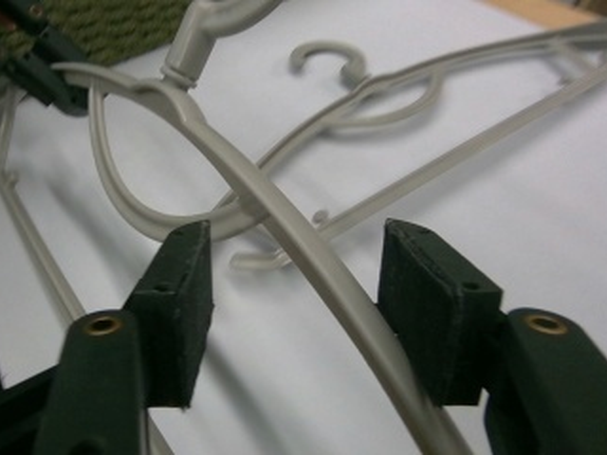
The estimated depth of the surface at (x=150, y=296) from the camera is three inches.
Measured from the camera, the closer of the surface at (x=147, y=33) and the surface at (x=90, y=342) is the surface at (x=90, y=342).
From the surface at (x=150, y=296) to the surface at (x=321, y=228) it is seven inches.
